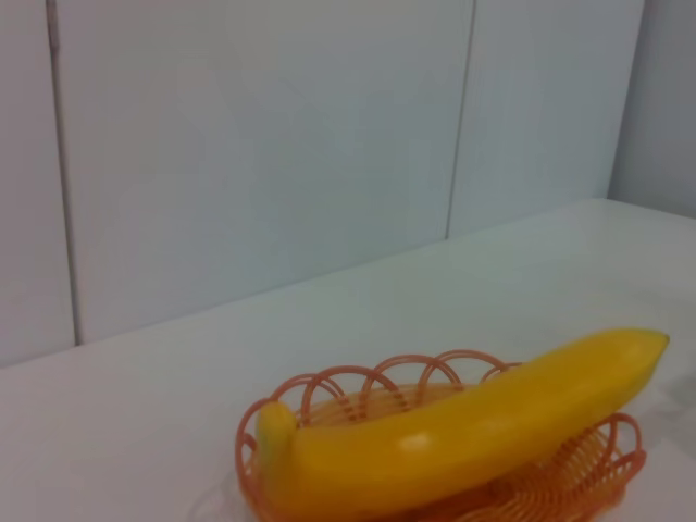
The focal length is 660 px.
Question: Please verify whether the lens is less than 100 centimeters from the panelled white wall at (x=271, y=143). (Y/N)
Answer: Y

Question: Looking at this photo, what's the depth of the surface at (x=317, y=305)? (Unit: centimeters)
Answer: About 51.8 centimeters

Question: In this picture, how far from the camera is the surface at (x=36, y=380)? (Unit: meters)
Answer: About 0.393 meters

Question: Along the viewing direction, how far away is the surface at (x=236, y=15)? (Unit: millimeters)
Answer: About 431 millimeters

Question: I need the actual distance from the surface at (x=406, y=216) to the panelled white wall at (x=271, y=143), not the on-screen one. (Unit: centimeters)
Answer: About 18.6 centimeters

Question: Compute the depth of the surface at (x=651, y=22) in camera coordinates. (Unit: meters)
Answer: About 0.855 meters

